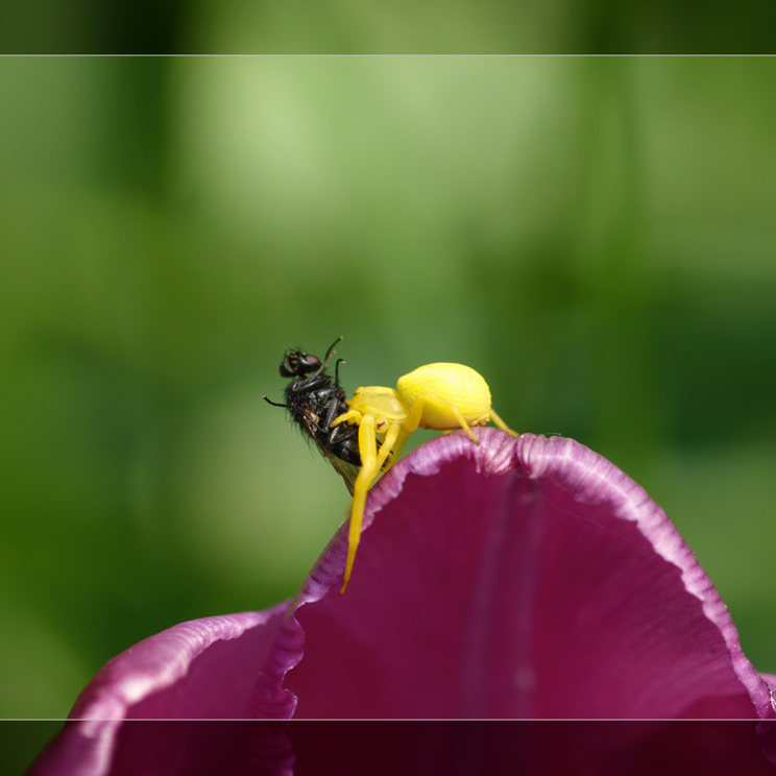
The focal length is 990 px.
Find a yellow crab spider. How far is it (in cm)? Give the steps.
Location: (410, 415)
Opposite edges: (340, 590), (465, 366)
Span in pixels = √((465 − 340)² + (590 − 366)²) = 257 px
Real span ≈ 1.6 cm
Distance = focal length × real span / span in pixels = 990 × 1.6 / 257 = 6.2 cm
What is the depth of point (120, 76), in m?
0.076
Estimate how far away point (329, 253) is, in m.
0.085
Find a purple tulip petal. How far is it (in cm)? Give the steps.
Location: (517, 599)
Opposite edges: (309, 582), (726, 612)
Span in pixels = √((726 − 309)² + (612 − 582)²) = 418 px
Real span ≈ 2.2 cm
Distance = focal length × real span / span in pixels = 990 × 2.2 / 418 = 5.2 cm
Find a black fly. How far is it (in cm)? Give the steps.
Location: (320, 409)
Opposite edges: (294, 349), (355, 491)
Span in pixels = √((355 − 294)² + (491 − 349)²) = 155 px
Real span ≈ 1.1 cm
Distance = focal length × real span / span in pixels = 990 × 1.1 / 155 = 7.0 cm
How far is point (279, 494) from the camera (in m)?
0.084
